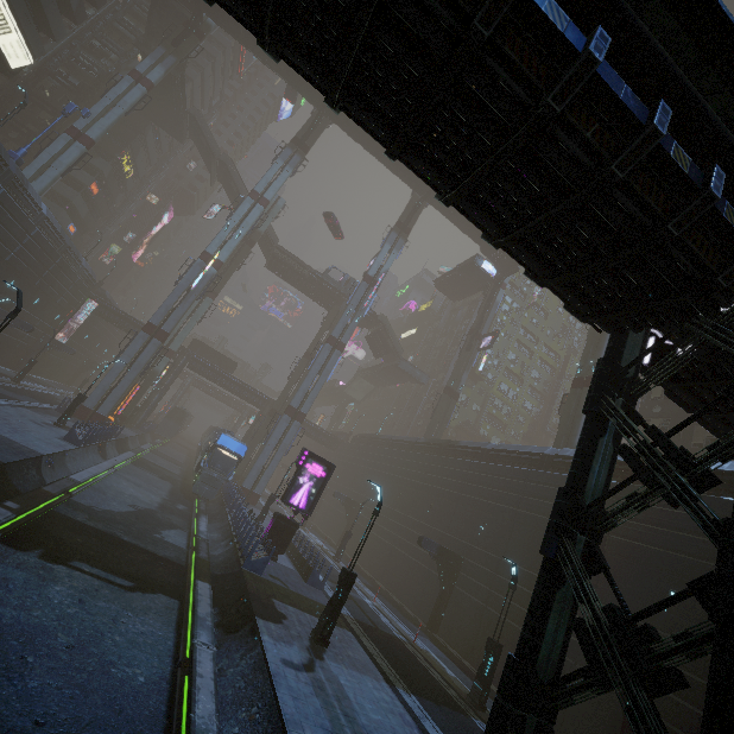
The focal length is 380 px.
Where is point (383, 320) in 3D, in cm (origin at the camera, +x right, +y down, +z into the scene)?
(248, -734, 5916)

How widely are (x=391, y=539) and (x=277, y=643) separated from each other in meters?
24.4

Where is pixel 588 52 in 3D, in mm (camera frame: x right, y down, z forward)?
(2772, -3935, 4734)

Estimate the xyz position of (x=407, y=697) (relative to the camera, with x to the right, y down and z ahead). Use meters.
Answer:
(1.37, 11.12, 12.95)

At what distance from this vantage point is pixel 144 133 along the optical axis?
5534 centimetres

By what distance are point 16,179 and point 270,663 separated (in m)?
35.7

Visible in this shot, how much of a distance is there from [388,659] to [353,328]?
3253 centimetres

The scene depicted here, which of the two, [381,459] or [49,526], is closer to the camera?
[49,526]

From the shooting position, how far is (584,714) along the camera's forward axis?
53.8 feet

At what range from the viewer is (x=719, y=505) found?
16300mm

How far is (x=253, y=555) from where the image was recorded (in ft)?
59.4

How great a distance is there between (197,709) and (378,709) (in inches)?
224

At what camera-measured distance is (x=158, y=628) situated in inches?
446

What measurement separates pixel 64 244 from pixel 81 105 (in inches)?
871

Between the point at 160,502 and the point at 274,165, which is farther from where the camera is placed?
the point at 274,165

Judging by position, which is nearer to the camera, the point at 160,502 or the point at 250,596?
the point at 250,596

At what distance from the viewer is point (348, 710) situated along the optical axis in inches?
400

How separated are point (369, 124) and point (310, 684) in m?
13.5

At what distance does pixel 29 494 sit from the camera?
44.6ft

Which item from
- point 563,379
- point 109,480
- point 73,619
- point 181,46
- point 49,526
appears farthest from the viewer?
point 563,379

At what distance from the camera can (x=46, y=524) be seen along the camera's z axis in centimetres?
1393

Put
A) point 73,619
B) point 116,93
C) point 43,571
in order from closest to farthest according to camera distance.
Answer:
point 73,619
point 43,571
point 116,93

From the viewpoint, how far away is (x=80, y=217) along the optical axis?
177 feet
